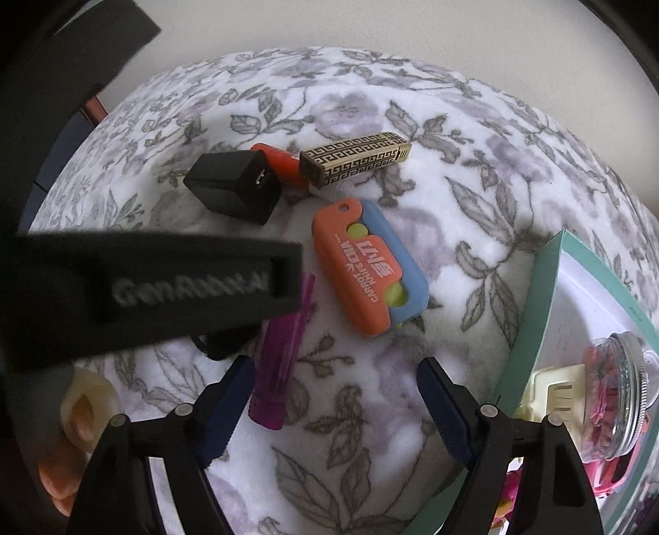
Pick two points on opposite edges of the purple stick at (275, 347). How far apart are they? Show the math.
Real size: about 1.9 cm
Edge pixels: (261, 344), (297, 353)
Size in the image = sqrt((297 - 261)^2 + (353 - 344)^2) = 37 px
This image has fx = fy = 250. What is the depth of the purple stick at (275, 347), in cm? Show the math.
Depth = focal length * real size / size in the image = 250 * 1.9 / 37 = 12.8 cm
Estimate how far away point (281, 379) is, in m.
0.116
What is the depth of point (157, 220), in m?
0.167
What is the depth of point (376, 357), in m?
0.123
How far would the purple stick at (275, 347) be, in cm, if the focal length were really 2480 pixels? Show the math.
Depth = focal length * real size / size in the image = 2480 * 1.9 / 37 = 127.4 cm
